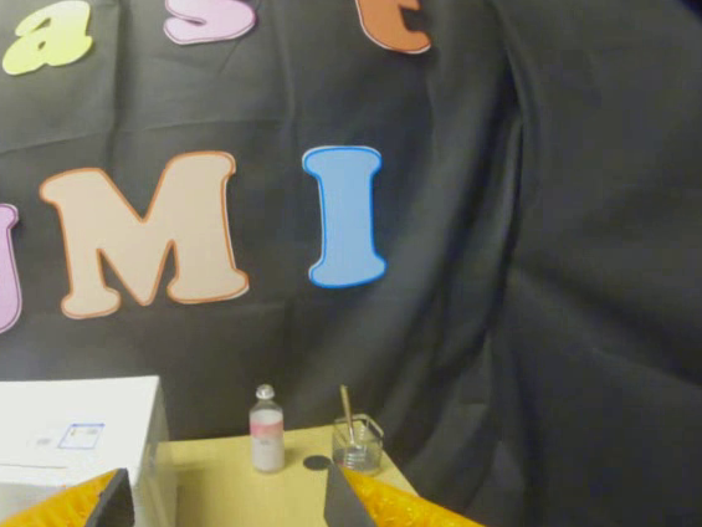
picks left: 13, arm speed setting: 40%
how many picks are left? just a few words 13 picks left
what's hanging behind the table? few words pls Black fabric with colourful letters
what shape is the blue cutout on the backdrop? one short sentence It's shaped like a capital letter I.
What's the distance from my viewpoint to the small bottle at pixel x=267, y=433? From the lens, the small bottle at pixel x=267, y=433 is about 62 centimeters away.
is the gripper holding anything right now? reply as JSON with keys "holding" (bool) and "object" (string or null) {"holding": false, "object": null}
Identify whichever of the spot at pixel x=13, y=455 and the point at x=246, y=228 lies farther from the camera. Of the spot at pixel x=13, y=455 and the point at x=246, y=228, the more distant from the viewpoint is the point at x=246, y=228.
